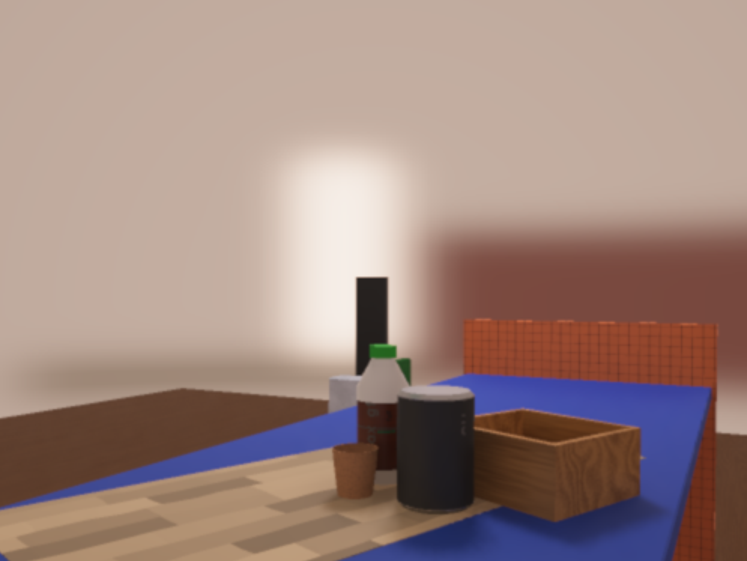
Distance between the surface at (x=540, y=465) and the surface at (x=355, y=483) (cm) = 18
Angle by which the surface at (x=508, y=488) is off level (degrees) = 90
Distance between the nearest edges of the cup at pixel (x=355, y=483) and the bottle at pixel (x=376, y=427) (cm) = 2
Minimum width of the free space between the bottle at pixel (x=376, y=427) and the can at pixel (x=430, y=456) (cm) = 4
